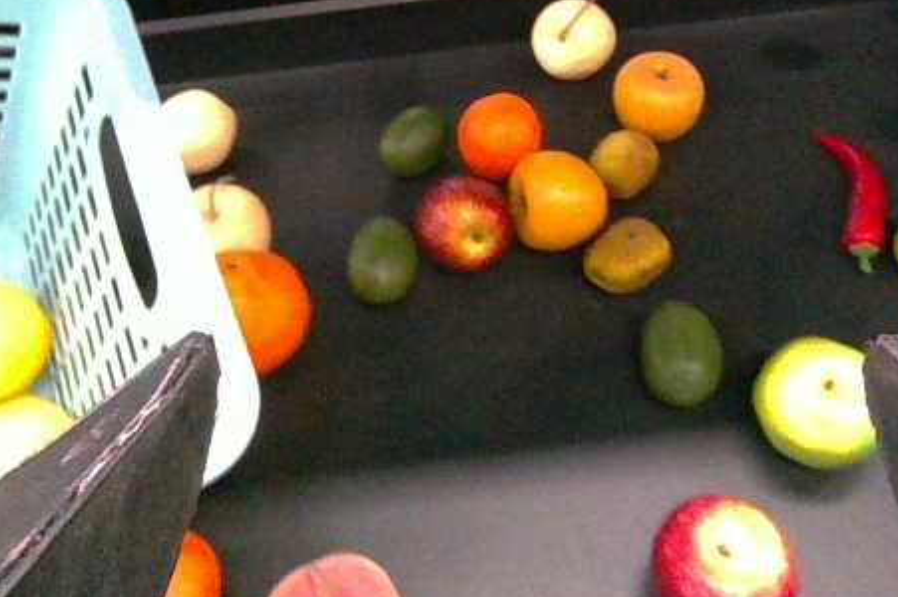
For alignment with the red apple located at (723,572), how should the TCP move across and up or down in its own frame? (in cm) right 12.5 centimetres, down 31.5 centimetres
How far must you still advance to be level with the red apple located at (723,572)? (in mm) 183 millimetres
